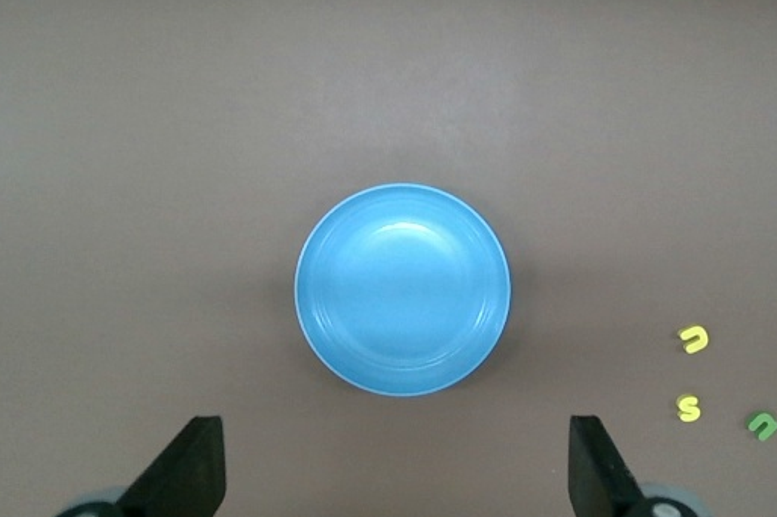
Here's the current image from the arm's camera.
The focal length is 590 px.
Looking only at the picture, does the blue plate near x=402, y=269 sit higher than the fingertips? Yes.
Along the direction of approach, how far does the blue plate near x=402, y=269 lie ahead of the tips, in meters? 0.393 meters along the approach axis.
